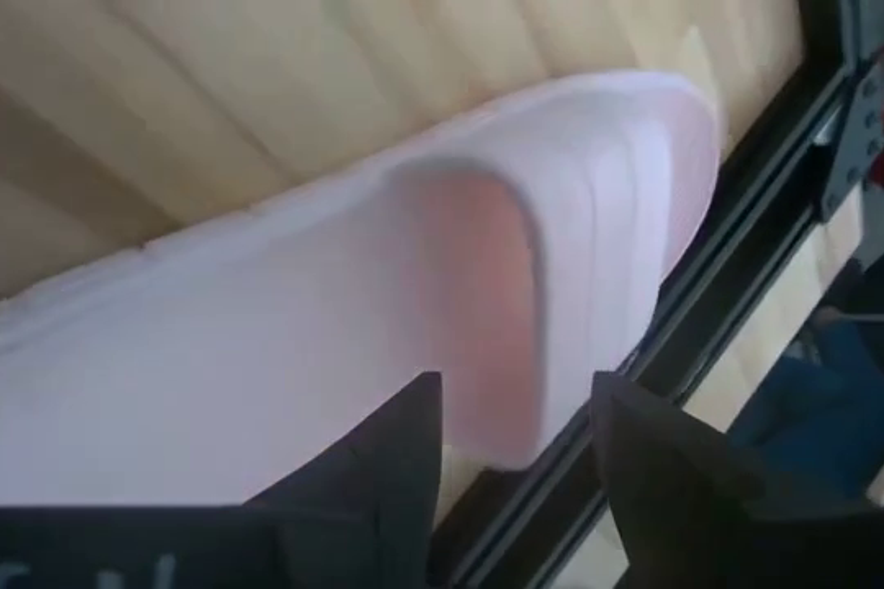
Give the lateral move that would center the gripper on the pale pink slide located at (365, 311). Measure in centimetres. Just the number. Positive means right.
-4.4
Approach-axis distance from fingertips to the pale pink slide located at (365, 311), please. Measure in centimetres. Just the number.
5.9
